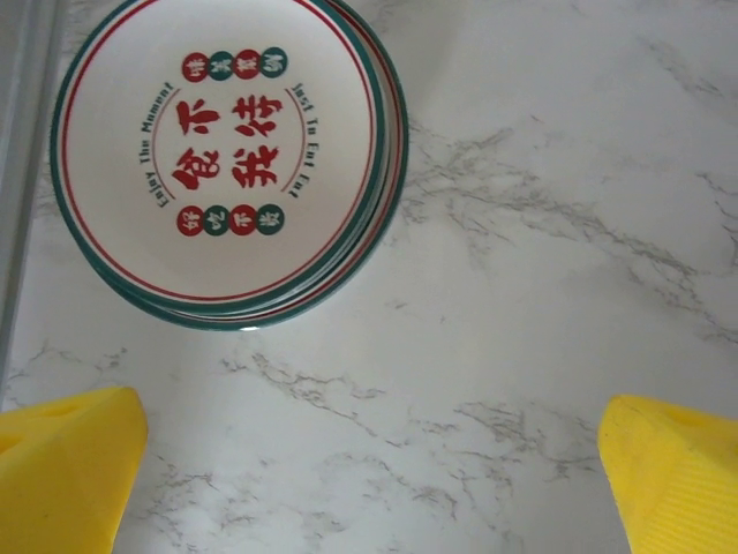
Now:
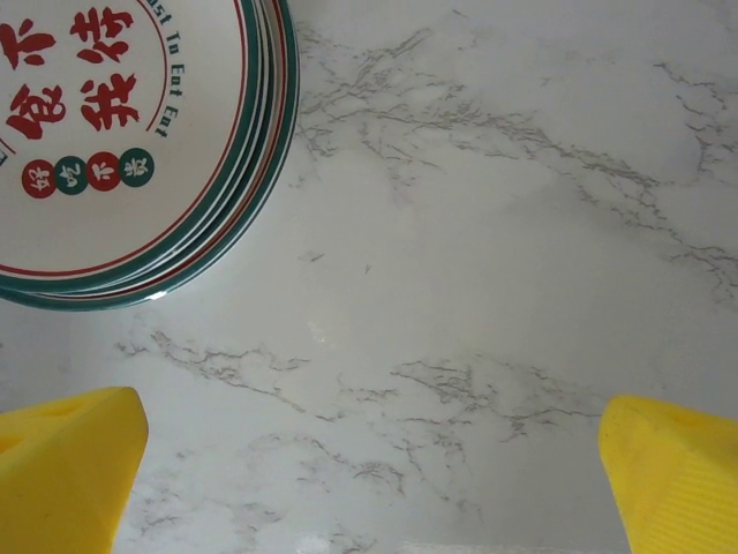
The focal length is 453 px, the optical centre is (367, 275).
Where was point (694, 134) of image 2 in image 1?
[729, 234]
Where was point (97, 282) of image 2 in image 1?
[230, 308]
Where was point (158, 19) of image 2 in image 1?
[302, 107]
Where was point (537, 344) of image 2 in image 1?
[583, 398]
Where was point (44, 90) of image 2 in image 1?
[205, 153]
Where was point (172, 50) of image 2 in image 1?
[310, 131]
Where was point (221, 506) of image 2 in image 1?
[294, 512]
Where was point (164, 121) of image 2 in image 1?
[296, 186]
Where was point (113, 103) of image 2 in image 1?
[258, 167]
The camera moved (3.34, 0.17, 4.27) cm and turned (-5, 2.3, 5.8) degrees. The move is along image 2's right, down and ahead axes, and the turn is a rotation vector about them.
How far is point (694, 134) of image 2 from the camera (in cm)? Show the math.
Same point in image 1: (729, 234)
Lens distortion: small
With the camera's turn undone = (729, 234) rotated by (5, -2.3, -5.8) degrees = (697, 161)
Shift in y = 161 − 134 = 27 px
Pixels from centre = 161 − 275 = -114 px
Depth = (focal length × move down − pixels from centre × move ahead) / shift = (453 × 0.17 − (-114) × 4.27) / 27 = (77.01 − (-486.78)) / 27 = 563.79 / 27 = 20.9 cm
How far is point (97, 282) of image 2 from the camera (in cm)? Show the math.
Same point in image 1: (230, 308)
Lens distortion: small
With the camera's turn undone = (230, 308) rotated by (5, -2.3, -5.8) degrees = (213, 283)
Shift in x = 213 − 97 = 116 px
Pixels from centre = 213 − 367 = -154 px
Depth = (focal length × move right − pixels from centre × move ahead) / shift = (453 × 3.34 − (-154) × 4.27) / 116 = (1513.02 − (-657.58)) / 116 = 2170.6 / 116 = 18.7 cm
